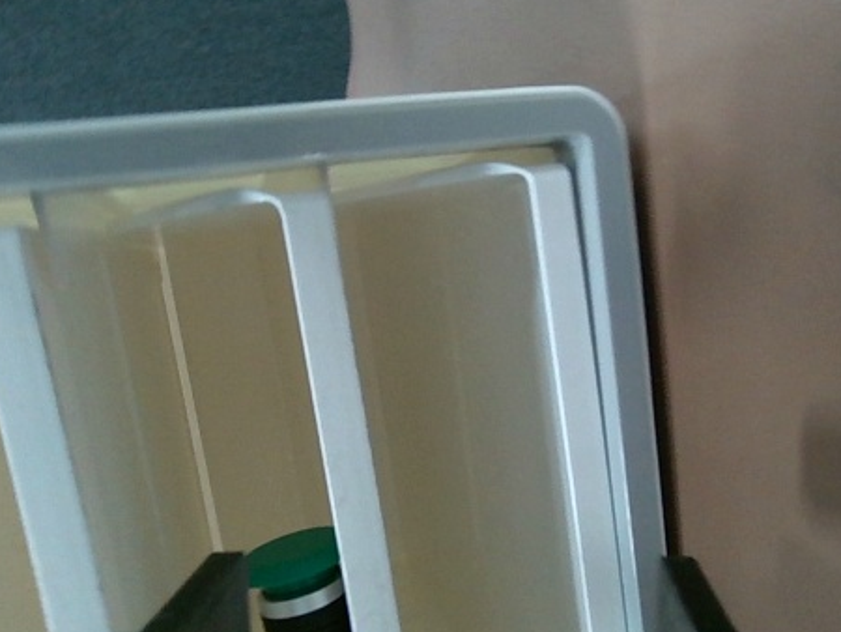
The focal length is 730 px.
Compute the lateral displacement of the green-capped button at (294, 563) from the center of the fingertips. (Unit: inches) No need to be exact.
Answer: left: 2
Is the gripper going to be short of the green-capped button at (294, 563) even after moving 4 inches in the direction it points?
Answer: Nope.
